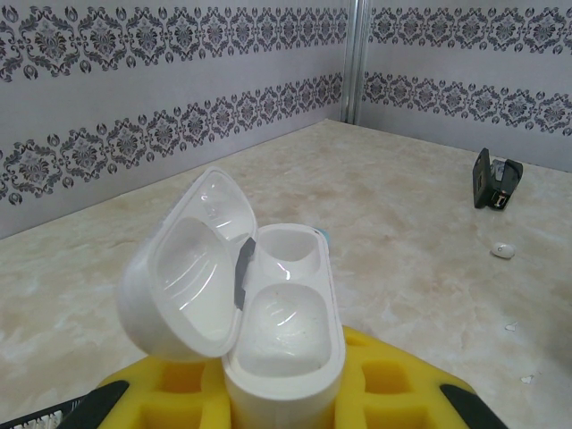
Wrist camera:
The spot at pixel [448, 130] is farther from the camera than the open case @ [269, 305] by 696 mm.
The camera is separated from the spot at pixel [447, 163] by 616 mm.
For the spot at pixel [556, 297] versus the spot at pixel [70, 215], the deeper object is the spot at pixel [70, 215].
Measured from the camera, the spot at pixel [358, 396] is 61 mm away.
The z-distance from the camera to the spot at pixel [114, 391] is 64 mm.
The camera is separated from the spot at pixel [29, 94] by 389 mm.
